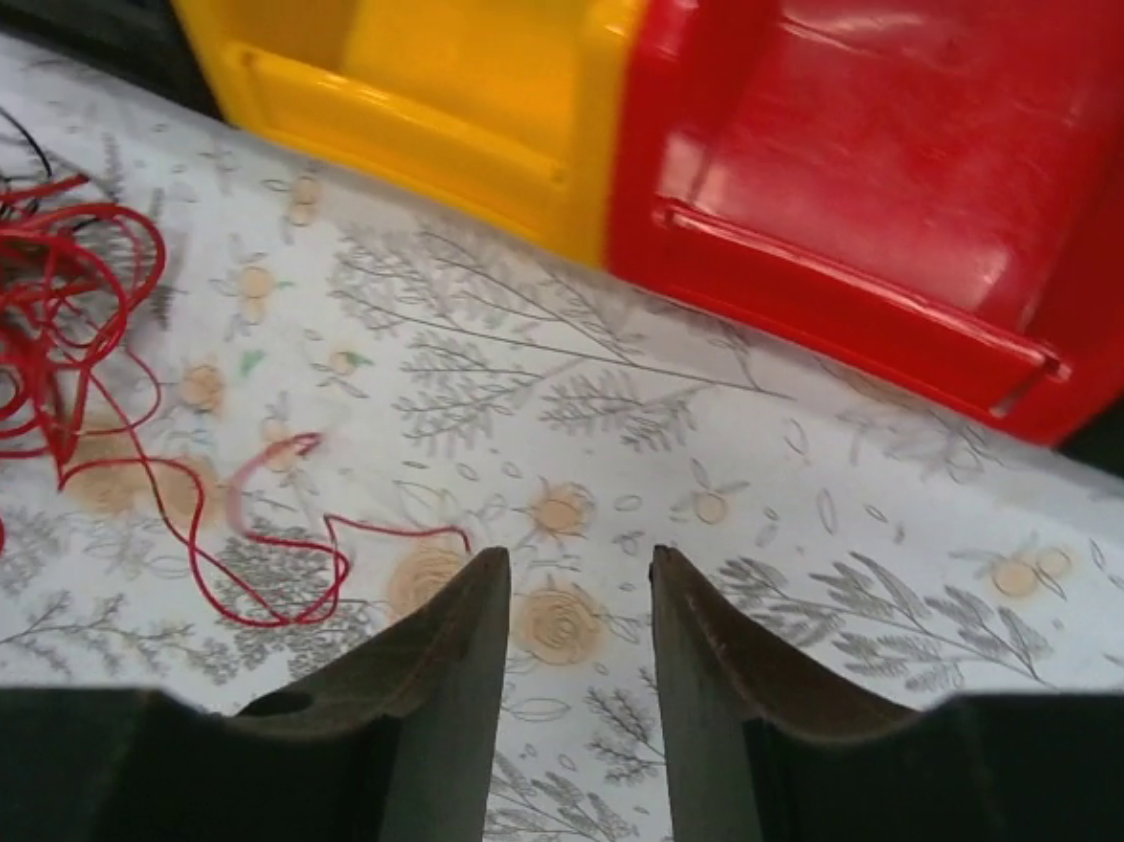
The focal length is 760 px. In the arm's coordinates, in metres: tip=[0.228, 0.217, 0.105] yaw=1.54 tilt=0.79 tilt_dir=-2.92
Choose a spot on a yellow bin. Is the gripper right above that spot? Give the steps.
Yellow bin: at (481, 104)
Spot straight below the gripper: (653, 498)
Error right in the image ~ -0.052 m
Error up in the image ~ 0.120 m
Image right, in the arm's axes = (cos(yaw), sin(yaw)) = (cos(1.54), sin(1.54)) = (0.031, 1.000)
Image up, in the arm's axes = (-sin(yaw), cos(yaw)) = (-1.000, 0.031)
Move = error right * image right + error up * image up = -0.052 * (0.031, 1.000) + 0.120 * (-1.000, 0.031) = (-0.122, -0.048) m
New position = tip + move = (0.228, 0.217) + (-0.122, -0.048) = (0.106, 0.169) m
Distance to move = sqrt((-0.122)**2 + (-0.048)**2) = 0.131 m
Lined up (within 0.02 m)? 0.131 >= 0.02, so no
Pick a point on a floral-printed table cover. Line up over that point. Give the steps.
Floral-printed table cover: at (502, 393)
Spot straight below the gripper: (653, 498)
Error right in the image ~ -0.049 m
Error up in the image ~ 0.033 m
Image right, in the arm's axes = (cos(yaw), sin(yaw)) = (cos(1.54), sin(1.54)) = (0.031, 1.000)
Image up, in the arm's axes = (-sin(yaw), cos(yaw)) = (-1.000, 0.031)
Move = error right * image right + error up * image up = -0.049 * (0.031, 1.000) + 0.033 * (-1.000, 0.031) = (-0.035, -0.048) m
New position = tip + move = (0.228, 0.217) + (-0.035, -0.048) = (0.193, 0.169) m
Distance to move = sqrt((-0.035)**2 + (-0.048)**2) = 0.059 m
Already lined up (within 0.02 m)? 0.059 >= 0.02, so no
